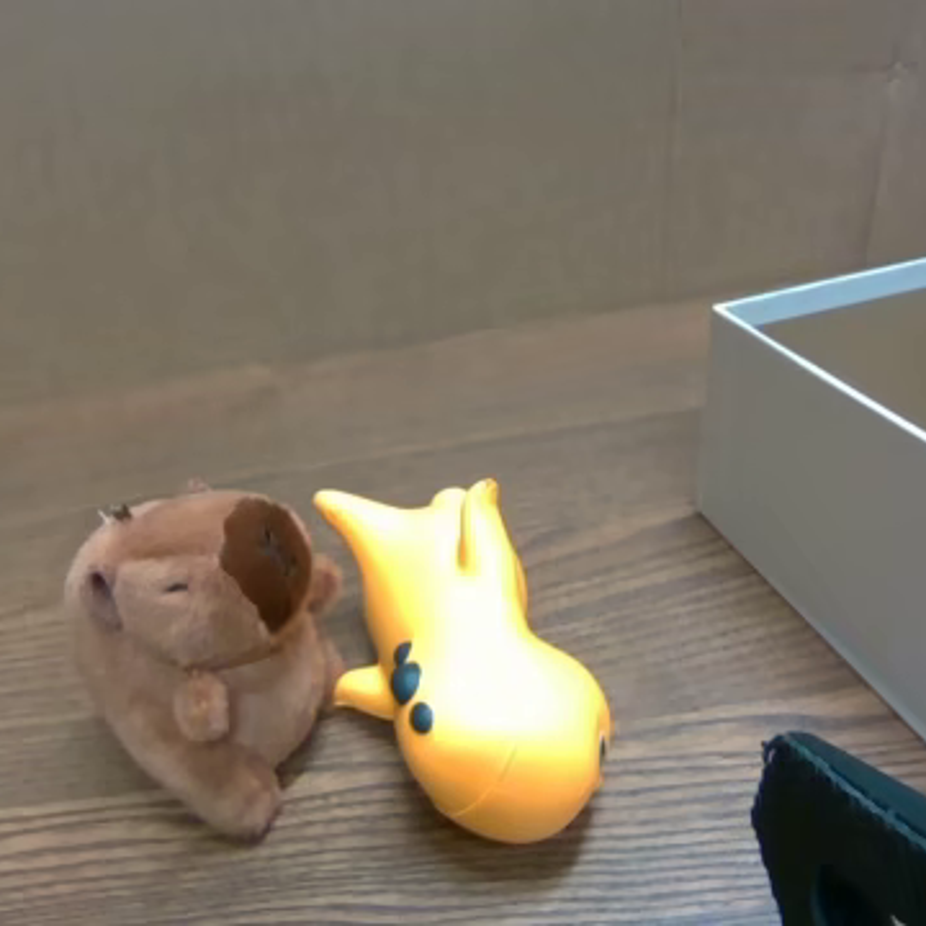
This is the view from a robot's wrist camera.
From the look of it, the brown plush animal is 25 centimeters from the camera.
The real width of the brown plush animal is roughly 10 centimeters.
